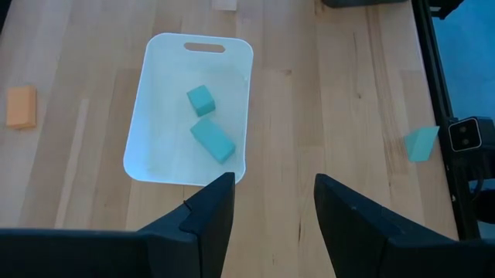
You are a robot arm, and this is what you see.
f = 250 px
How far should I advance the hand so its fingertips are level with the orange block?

268mm

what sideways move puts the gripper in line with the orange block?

352mm to the left

